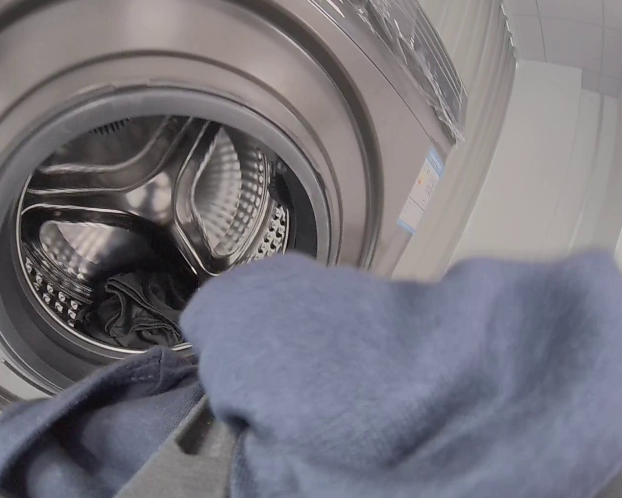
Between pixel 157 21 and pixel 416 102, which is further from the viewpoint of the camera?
pixel 416 102

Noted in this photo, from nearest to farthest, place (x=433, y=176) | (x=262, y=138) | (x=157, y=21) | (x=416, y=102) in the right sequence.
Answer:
1. (x=157, y=21)
2. (x=262, y=138)
3. (x=416, y=102)
4. (x=433, y=176)

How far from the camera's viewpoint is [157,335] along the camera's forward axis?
11.91 inches

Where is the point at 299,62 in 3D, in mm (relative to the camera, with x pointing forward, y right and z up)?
(157, -4, 135)

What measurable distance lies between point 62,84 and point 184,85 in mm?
73

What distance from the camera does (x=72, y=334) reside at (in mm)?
194

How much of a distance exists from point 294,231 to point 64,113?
227mm

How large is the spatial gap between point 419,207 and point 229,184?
0.357 metres

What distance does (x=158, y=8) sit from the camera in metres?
0.090

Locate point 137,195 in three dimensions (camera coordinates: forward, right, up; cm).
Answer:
(35.9, -29.0, 8.8)

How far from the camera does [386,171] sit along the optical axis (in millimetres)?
261

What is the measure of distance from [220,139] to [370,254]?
0.339 meters

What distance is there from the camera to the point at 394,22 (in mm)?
172

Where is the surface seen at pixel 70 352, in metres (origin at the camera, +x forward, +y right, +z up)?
(0.179, -0.239, -0.114)

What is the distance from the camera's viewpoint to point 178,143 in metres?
0.359

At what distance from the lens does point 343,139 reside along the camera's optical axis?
214 mm

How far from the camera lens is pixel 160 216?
40.4cm

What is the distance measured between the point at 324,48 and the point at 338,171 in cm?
10.6

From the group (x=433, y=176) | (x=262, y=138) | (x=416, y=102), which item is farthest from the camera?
(x=433, y=176)

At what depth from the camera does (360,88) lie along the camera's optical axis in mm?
193

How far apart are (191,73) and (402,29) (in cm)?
19.6

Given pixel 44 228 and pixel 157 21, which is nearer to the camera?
pixel 157 21

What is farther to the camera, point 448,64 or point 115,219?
point 115,219
